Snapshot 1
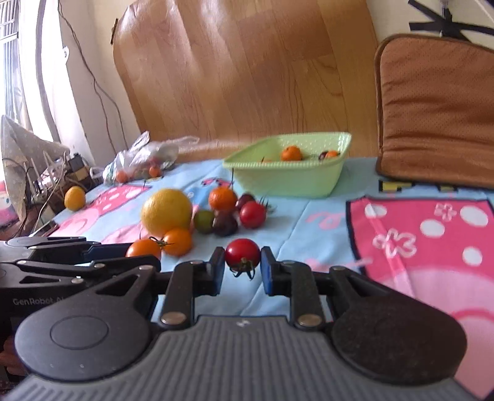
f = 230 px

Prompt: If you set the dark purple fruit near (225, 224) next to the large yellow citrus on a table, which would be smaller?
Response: the dark purple fruit

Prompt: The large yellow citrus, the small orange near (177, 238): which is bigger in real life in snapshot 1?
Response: the large yellow citrus

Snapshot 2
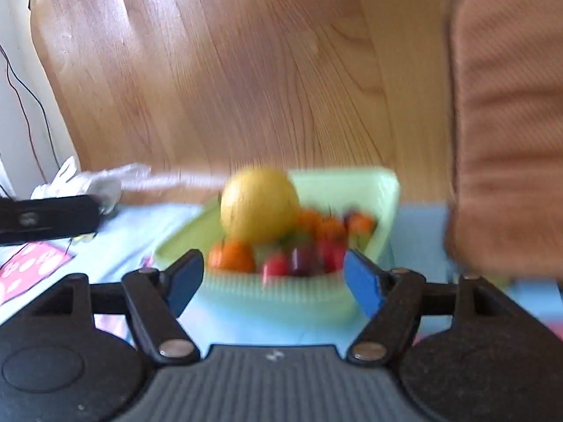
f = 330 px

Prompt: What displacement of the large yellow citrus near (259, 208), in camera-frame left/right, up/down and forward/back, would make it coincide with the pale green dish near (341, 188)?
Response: right: 7.9 centimeters, then up: 1.4 centimeters, then forward: 5.8 centimeters

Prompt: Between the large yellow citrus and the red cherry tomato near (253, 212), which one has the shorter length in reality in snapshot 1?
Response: the red cherry tomato

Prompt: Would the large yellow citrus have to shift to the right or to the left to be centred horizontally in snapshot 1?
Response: right

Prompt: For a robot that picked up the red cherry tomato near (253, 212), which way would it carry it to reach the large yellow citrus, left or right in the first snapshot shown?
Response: left

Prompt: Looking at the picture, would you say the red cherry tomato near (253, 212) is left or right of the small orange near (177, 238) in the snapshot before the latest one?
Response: right

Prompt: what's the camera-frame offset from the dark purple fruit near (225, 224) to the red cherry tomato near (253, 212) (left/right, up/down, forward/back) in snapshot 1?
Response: right: 3.0 centimeters, then up: 1.3 centimeters, then back: 0.0 centimeters

